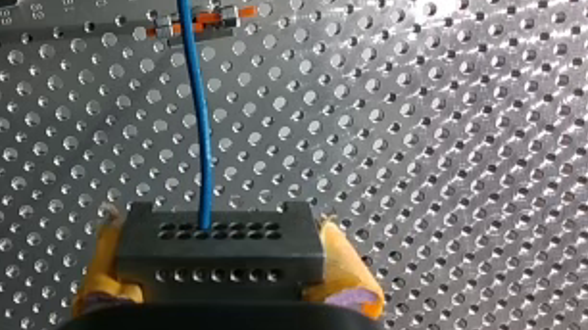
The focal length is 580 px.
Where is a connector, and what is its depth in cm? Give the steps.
Position in the image: (218, 242)
Edges: (118, 252), (321, 252)
Size in the image = 321 - 118 = 203 px
Real size ~ 4.1 cm
Depth = focal length * real size / size in the image = 580 * 4.1 / 203 = 11.7 cm
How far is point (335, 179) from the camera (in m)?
0.387
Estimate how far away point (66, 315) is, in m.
0.407
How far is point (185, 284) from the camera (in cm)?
11.8
